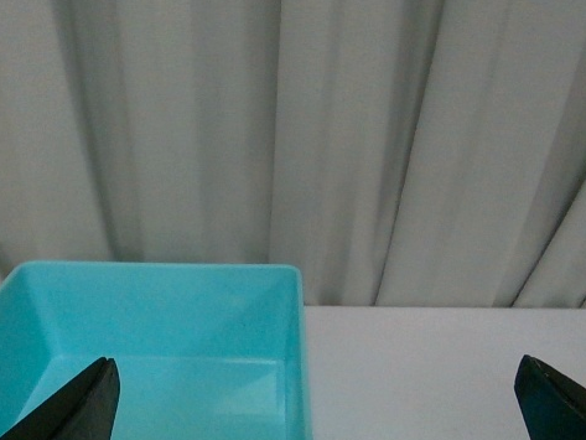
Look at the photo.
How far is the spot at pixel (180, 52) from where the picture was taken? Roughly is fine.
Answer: Approximately 40 centimeters.
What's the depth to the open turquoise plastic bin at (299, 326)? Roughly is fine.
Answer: Approximately 35 centimeters.
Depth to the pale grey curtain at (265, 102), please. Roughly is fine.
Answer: Approximately 44 centimeters.
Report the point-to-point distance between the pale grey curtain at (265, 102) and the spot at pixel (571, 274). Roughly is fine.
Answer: Approximately 37 centimeters.
